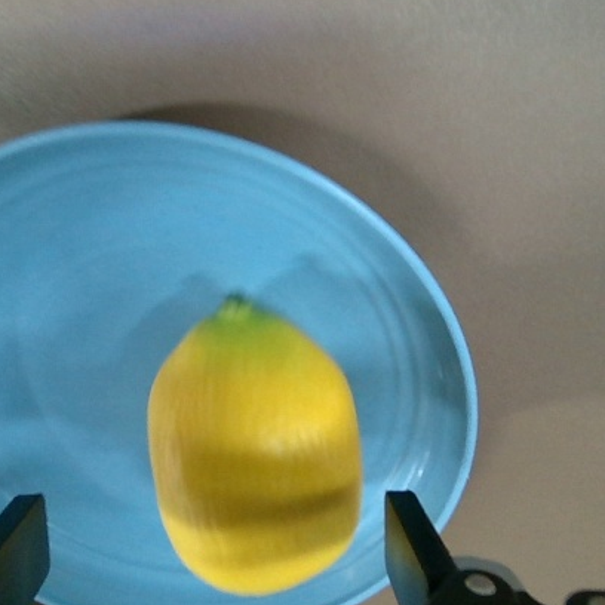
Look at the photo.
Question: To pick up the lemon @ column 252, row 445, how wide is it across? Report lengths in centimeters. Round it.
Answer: I'd estimate 6 centimeters.

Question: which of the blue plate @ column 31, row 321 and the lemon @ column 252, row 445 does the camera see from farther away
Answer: That would be the blue plate.

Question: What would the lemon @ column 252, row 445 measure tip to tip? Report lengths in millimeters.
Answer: close to 87 millimeters

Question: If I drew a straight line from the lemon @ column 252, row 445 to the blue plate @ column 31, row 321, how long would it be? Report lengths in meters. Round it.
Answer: Approximately 0.10 meters.

